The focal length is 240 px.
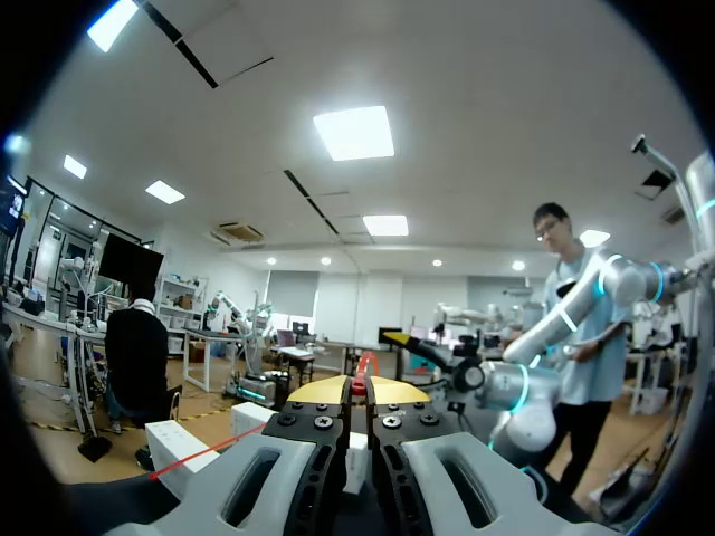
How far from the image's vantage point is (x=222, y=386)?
2630mm

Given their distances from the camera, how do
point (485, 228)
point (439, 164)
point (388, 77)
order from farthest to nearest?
point (485, 228), point (439, 164), point (388, 77)

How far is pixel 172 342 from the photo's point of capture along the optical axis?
3.238 m

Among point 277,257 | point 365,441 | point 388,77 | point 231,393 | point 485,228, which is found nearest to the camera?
point 365,441

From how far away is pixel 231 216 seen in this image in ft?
11.011

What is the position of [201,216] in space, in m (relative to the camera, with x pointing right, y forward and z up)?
(-2.750, 3.276, 1.033)

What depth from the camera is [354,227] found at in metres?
3.647

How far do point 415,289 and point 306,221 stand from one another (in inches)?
116.28

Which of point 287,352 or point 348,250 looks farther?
point 348,250

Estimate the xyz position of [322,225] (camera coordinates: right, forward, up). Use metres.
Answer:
(-0.631, 3.621, 0.806)

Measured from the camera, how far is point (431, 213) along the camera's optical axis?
304.7 centimetres

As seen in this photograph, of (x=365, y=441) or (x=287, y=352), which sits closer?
(x=365, y=441)

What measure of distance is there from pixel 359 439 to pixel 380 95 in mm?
1902

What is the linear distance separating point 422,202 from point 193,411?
3.540 meters

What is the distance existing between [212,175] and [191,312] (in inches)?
110.48

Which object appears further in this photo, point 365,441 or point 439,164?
point 439,164

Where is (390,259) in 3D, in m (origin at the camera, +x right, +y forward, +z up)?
(0.557, 4.707, 0.334)

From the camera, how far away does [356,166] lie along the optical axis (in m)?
2.234

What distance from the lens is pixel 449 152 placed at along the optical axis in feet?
6.142

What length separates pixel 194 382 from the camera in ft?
7.665

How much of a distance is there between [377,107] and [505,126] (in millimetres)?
1078

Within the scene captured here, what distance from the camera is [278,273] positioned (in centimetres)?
577.2

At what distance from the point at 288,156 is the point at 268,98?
76.0 centimetres
